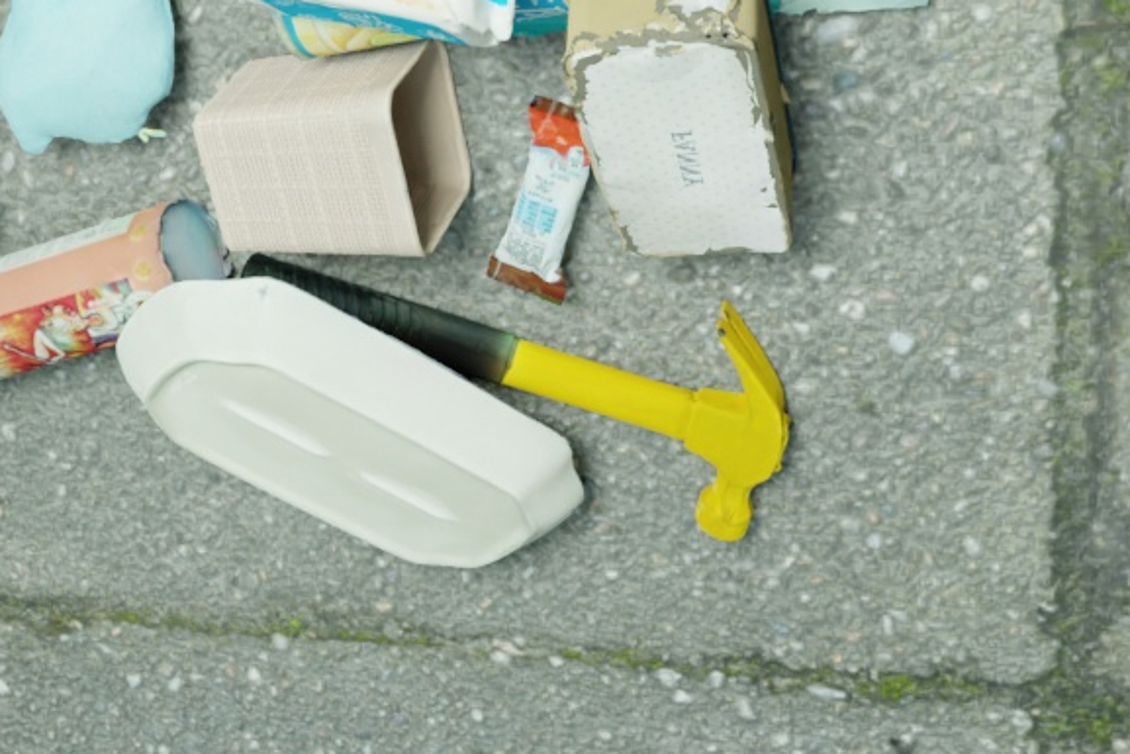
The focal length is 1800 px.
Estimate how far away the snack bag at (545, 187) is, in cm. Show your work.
Edges: (570, 105), (522, 290)
Actual span ≈ 9.7 cm
Span in pixels = √((570 − 522)² + (290 − 105)²) = 191 px
Distance from the camera = focal length × actual span / span in pixels = 1800 × 9.7 / 191 = 91.4 cm
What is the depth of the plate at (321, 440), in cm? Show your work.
Edges: (135, 311), (553, 529)
Actual span ≈ 25.2 cm
Span in pixels = √((553 − 135)² + (529 − 311)²) = 471 px
Distance from the camera = focal length × actual span / span in pixels = 1800 × 25.2 / 471 = 96.3 cm
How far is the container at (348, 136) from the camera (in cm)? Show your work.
Edges: (196, 149), (467, 149)
Actual span ≈ 13.6 cm
Span in pixels = 467 − 196 = 271 px
Distance from the camera = focal length × actual span / span in pixels = 1800 × 13.6 / 271 = 90.3 cm
